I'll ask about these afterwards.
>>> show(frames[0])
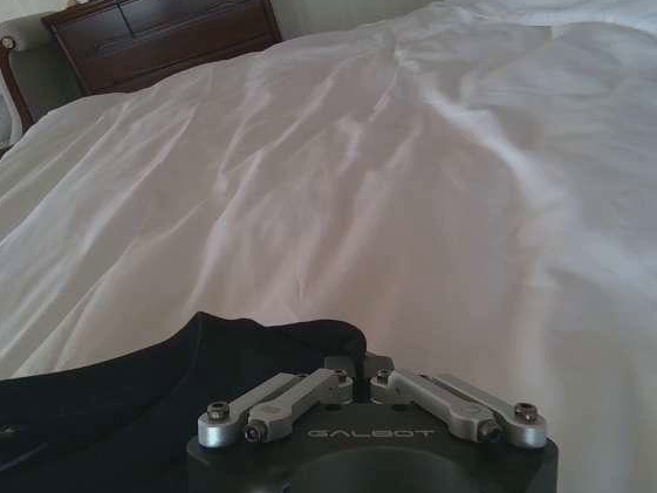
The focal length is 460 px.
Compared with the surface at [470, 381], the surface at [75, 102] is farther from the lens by 95.5 cm.
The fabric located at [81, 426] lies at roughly 24.3 cm from the camera.
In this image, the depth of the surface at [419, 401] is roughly 14.6 cm.
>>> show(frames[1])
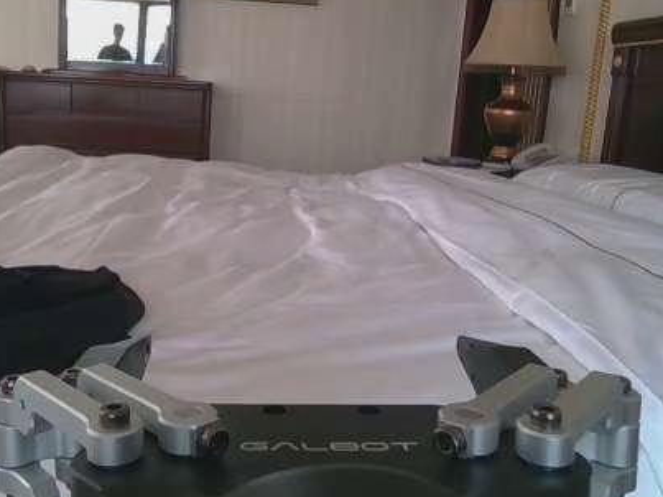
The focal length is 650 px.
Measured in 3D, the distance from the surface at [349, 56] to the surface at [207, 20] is 89.4 cm.
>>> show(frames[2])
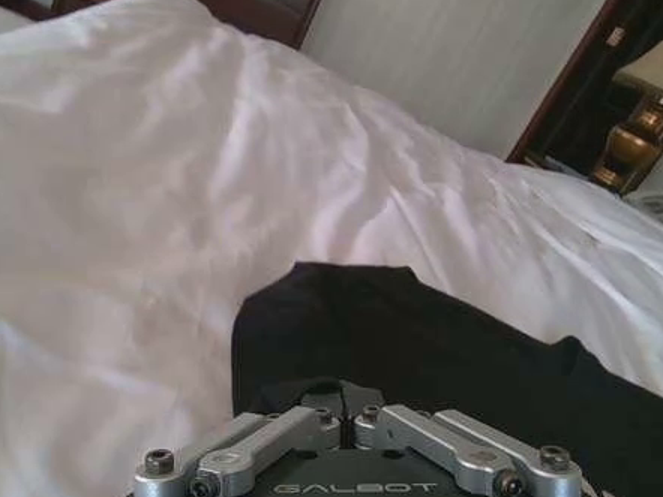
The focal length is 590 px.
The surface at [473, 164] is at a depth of 139.7 cm.
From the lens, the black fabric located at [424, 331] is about 42.1 cm away.
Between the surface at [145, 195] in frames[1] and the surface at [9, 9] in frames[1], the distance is 288.6 cm.
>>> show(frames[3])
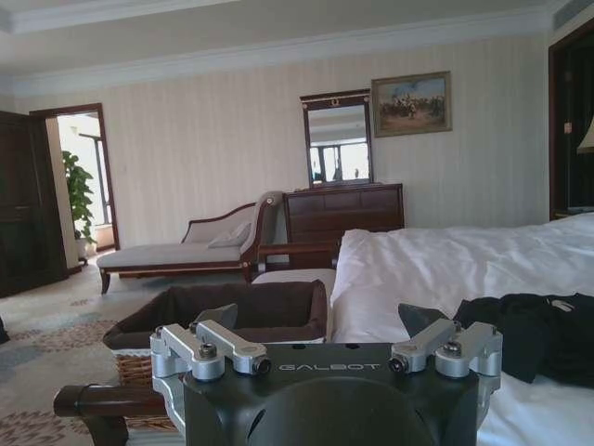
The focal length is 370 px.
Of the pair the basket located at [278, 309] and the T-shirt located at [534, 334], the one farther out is the basket.
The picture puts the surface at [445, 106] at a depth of 374.8 cm.
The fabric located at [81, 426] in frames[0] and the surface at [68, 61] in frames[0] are 278.2 cm apart.
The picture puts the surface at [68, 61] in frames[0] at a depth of 247.2 cm.
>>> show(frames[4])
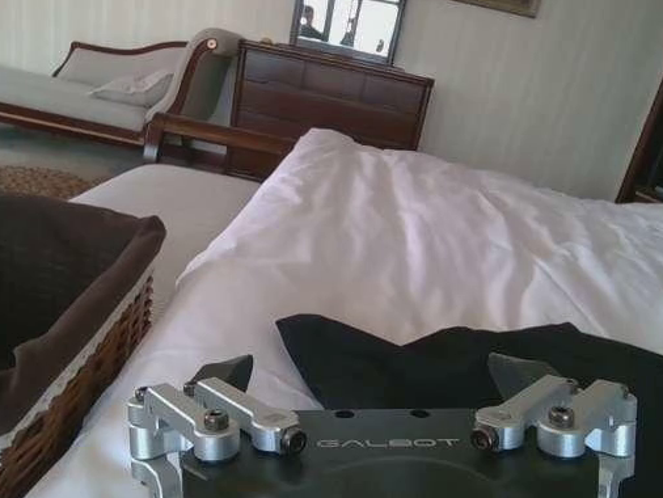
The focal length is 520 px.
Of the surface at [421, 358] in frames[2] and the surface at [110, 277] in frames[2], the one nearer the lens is the surface at [110, 277] in frames[2].
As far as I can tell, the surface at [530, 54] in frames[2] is 356.9 cm from the camera.
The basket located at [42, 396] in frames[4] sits 31.0 cm from the camera.
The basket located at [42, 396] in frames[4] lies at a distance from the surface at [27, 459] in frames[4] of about 5.0 cm.
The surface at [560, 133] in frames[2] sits 362.1 cm from the camera.
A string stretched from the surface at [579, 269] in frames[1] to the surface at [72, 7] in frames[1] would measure 353.9 cm.
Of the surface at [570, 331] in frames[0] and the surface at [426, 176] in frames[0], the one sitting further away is the surface at [426, 176] in frames[0].
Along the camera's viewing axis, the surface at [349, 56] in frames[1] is 393.8 cm out.
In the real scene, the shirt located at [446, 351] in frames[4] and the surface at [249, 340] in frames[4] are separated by 17.3 cm, point to point.
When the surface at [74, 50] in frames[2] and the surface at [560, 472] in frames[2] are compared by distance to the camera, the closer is the surface at [560, 472] in frames[2].
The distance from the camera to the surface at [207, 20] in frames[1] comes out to 373.2 cm.
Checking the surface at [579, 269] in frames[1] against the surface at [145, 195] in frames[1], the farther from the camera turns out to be the surface at [145, 195] in frames[1].
